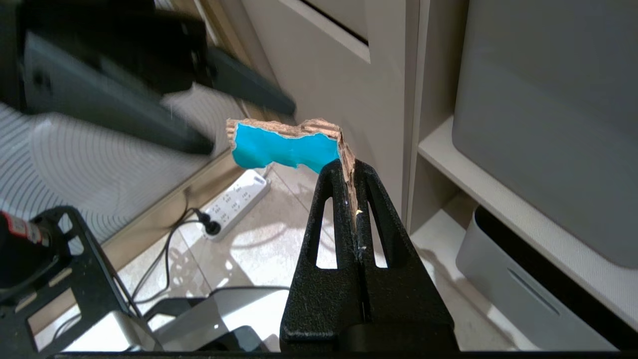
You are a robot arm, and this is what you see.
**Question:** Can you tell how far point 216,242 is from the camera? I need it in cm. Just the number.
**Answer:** 92.9

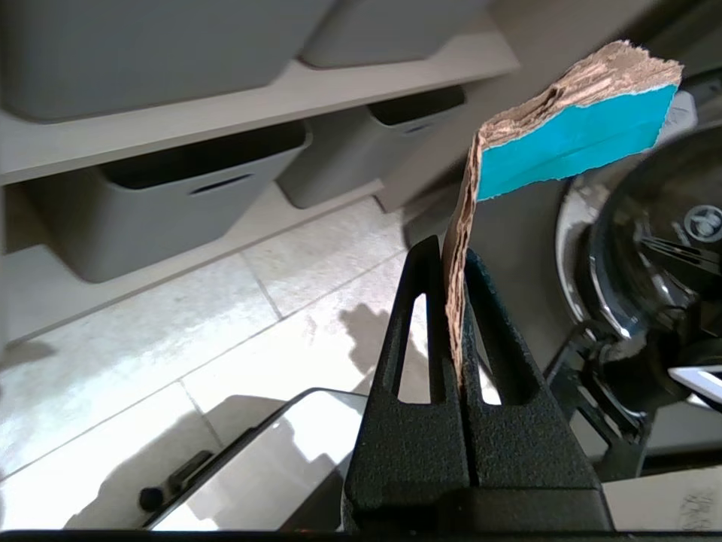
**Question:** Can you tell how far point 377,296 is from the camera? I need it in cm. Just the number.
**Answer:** 105.5

